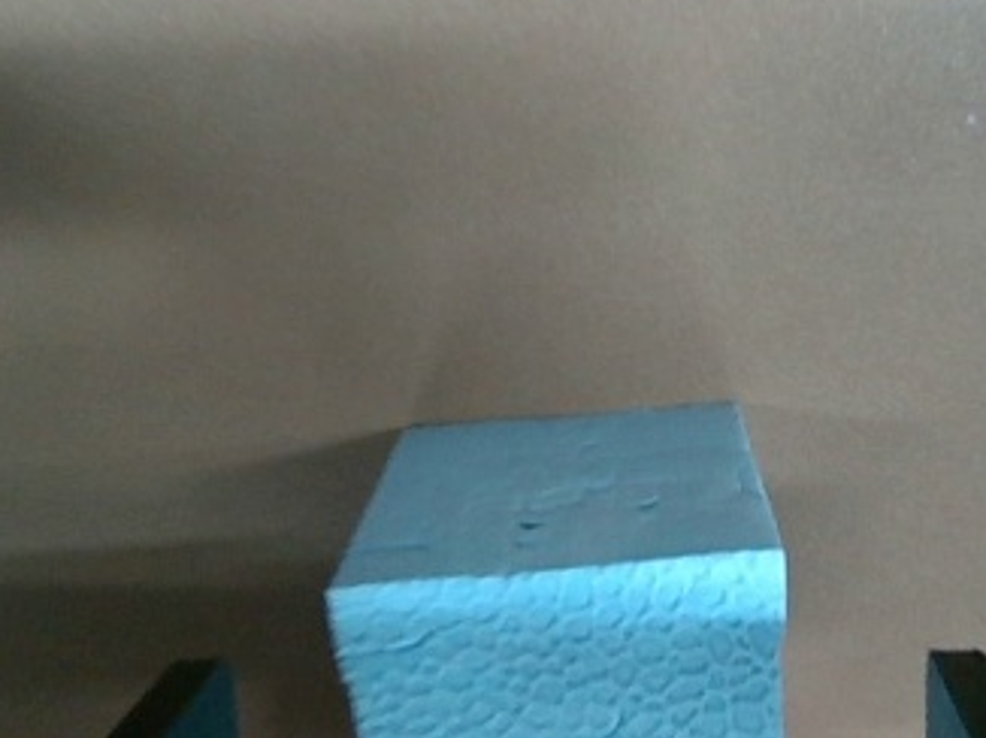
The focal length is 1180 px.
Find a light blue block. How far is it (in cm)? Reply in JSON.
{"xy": [564, 591], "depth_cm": 14.6}
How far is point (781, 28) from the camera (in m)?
0.198
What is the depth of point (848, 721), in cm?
22.5
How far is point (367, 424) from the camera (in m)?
0.209
